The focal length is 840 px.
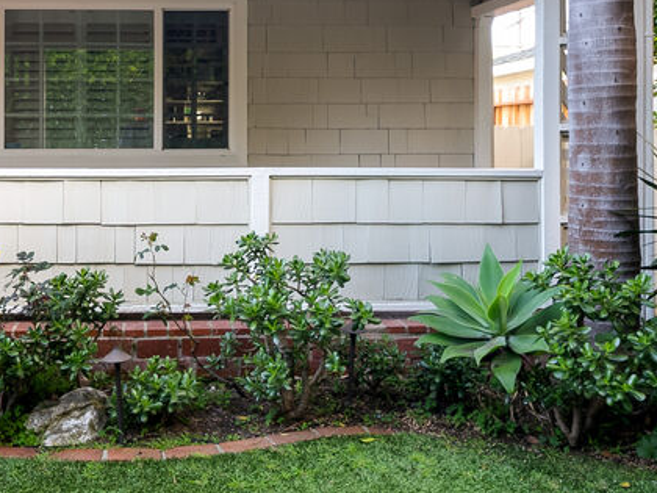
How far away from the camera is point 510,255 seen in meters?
5.11

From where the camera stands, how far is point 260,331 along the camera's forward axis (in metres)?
3.75

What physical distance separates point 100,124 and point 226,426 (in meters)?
3.37

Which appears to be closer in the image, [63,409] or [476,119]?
[63,409]

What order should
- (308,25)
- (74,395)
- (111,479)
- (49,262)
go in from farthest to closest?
(308,25), (49,262), (74,395), (111,479)

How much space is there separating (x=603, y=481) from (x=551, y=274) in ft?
2.80

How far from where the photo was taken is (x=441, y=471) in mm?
3374

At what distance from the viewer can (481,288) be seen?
3.72m

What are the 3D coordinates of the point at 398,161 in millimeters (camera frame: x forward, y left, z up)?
(6843, -499, 686)

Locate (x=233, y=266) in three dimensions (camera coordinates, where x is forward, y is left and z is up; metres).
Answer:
(3.96, 0.47, -0.09)

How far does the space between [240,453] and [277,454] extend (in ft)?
0.50

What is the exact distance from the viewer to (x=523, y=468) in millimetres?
3450

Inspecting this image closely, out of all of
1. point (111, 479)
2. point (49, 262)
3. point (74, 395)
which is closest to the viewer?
point (111, 479)

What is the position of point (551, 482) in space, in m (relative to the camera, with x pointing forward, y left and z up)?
(3.34, -0.78, -0.86)

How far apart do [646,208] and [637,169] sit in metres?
1.18

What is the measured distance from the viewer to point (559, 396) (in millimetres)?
3651

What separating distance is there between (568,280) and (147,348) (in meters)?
2.14

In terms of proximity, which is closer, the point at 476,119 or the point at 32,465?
the point at 32,465

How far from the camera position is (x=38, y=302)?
3841 mm

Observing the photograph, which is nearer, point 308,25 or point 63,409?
point 63,409

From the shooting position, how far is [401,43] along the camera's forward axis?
6790 mm

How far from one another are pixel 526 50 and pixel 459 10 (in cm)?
940

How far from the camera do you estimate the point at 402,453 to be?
3535mm
